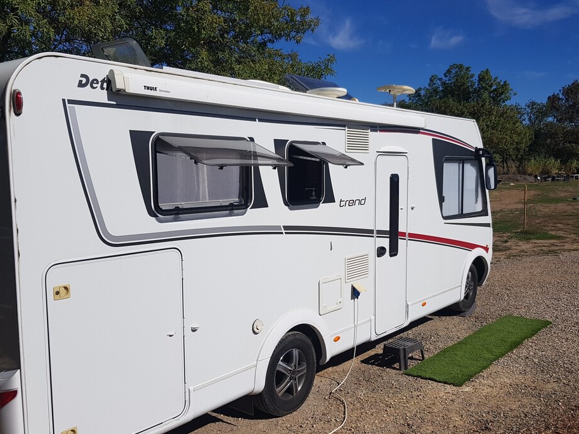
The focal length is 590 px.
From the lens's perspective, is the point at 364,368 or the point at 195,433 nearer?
the point at 195,433

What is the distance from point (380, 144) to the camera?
6195mm

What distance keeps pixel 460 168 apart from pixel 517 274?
4.34 metres

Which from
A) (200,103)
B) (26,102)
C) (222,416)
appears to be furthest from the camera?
(222,416)

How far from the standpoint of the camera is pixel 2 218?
328 centimetres

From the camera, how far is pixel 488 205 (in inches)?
339

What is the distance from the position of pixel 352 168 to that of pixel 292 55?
10.0 meters

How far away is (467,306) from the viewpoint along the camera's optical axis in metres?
8.32

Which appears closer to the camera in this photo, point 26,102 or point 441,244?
point 26,102

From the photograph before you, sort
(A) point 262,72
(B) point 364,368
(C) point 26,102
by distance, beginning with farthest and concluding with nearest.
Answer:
1. (A) point 262,72
2. (B) point 364,368
3. (C) point 26,102

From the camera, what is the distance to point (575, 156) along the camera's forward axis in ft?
182

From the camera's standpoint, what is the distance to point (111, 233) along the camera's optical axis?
368 cm

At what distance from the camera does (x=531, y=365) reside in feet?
20.6

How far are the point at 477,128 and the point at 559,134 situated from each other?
53159 millimetres

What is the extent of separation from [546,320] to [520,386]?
2.62 metres

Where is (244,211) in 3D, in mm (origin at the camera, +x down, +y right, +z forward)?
(-38, -347, 4588)

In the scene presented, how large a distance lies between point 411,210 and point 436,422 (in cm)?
253

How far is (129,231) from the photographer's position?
149 inches

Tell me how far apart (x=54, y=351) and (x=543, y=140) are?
6104 centimetres

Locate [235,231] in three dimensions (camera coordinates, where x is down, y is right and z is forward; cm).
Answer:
(11, -41, 450)

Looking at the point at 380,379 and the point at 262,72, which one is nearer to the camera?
the point at 380,379

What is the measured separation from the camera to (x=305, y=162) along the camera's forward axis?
5254 millimetres

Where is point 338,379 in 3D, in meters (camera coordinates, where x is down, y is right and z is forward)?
(1.68, 0.51, 6.02)
